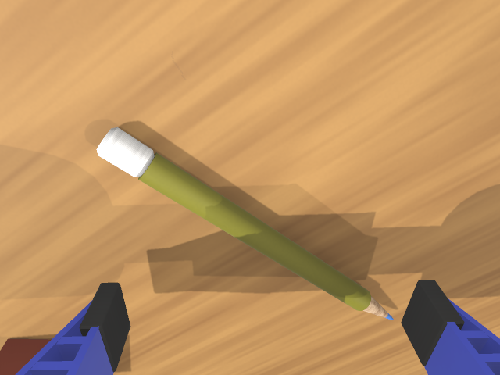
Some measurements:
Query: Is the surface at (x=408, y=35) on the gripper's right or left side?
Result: Should be right.
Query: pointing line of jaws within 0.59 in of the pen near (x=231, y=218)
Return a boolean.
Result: False
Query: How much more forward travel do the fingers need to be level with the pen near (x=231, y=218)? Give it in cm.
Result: 0.6 cm more.
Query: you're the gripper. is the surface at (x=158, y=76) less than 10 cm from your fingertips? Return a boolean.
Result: True
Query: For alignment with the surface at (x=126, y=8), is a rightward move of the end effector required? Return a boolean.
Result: False
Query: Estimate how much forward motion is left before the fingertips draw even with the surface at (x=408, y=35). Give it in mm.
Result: About 15 mm.
